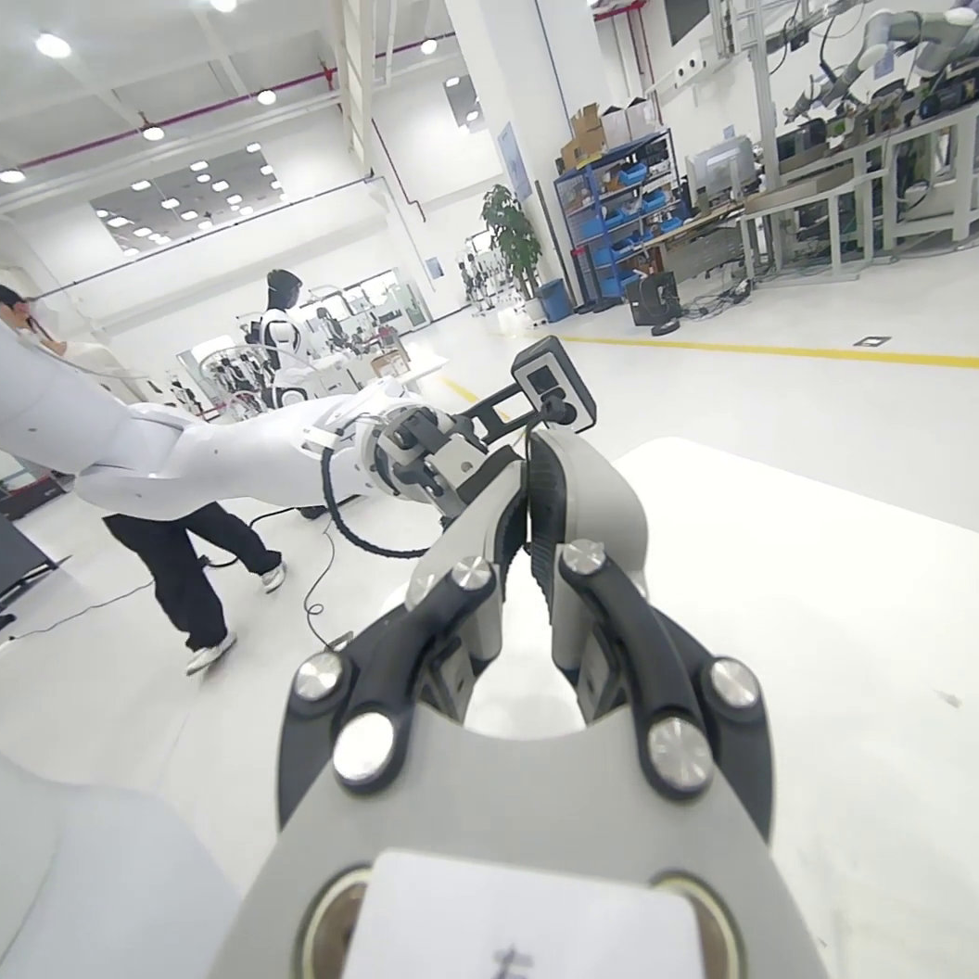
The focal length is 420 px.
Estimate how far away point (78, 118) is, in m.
4.76
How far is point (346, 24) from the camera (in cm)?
463.9
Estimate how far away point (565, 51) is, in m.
3.86
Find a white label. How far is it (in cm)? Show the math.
Pixel: (435, 916)
Edges: (361, 915), (693, 915)
Apparent span = 693 - 361 = 332 px
True span ≈ 3.6 cm
Depth = focal length * true span / apparent span = 420 * 3.6 / 332 = 4.6 cm
